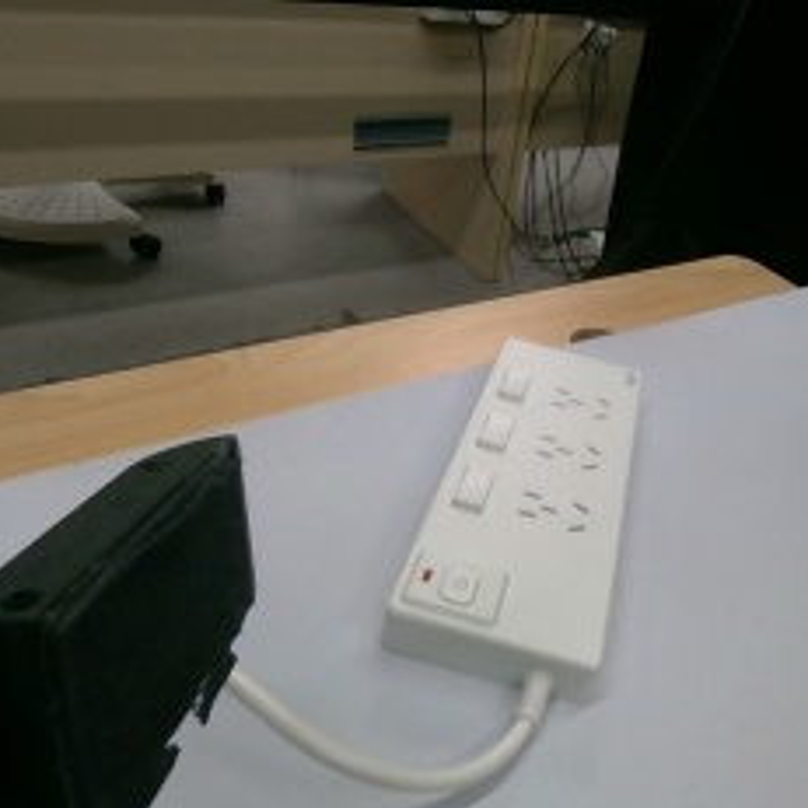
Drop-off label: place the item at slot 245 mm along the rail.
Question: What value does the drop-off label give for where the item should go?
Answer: The label says the item should go at 245 mm.

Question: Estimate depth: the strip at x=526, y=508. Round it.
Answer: 0.35 metres

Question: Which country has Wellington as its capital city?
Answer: New Zealand

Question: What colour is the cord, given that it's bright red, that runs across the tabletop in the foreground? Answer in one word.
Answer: White

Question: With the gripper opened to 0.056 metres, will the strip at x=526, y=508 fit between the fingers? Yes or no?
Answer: No

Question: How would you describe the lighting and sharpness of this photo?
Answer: The photo is rather dim, especially in the background, and looks soft and slightly blurry.

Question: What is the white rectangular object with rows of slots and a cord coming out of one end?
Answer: A power strip

